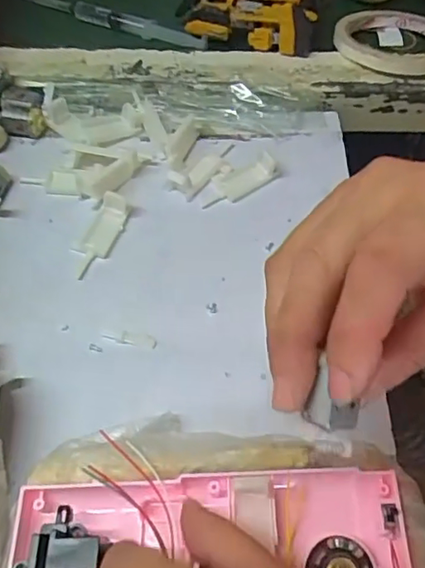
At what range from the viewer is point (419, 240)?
0.176 meters

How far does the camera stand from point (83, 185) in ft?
1.223

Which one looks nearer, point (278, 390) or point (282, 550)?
point (278, 390)

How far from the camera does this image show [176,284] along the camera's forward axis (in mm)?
353

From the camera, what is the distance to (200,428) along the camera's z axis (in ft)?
1.028

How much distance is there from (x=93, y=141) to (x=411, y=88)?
245 mm

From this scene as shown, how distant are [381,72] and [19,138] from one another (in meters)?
0.277

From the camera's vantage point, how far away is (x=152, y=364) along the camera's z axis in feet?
1.083

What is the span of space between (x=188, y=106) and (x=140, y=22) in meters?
0.100

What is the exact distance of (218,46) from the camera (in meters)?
0.453

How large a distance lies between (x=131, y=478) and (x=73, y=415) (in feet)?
0.240

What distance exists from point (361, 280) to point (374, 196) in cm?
3.7

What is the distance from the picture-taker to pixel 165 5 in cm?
53.6

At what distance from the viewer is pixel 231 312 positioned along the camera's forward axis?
342mm

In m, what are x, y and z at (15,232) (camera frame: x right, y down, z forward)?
(-0.127, -0.034, 0.376)

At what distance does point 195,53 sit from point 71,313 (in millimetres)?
233

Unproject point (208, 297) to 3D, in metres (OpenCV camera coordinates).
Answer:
(-0.002, 0.008, 0.348)

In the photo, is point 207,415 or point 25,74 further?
point 25,74

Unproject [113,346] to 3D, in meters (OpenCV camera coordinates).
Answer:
(-0.056, 0.035, 0.335)

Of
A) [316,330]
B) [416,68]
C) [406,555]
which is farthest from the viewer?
[416,68]

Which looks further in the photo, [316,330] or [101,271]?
[101,271]

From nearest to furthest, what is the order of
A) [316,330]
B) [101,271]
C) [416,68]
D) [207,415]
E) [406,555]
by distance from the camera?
[316,330], [406,555], [207,415], [101,271], [416,68]

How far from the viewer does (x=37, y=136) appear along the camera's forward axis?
0.416 meters
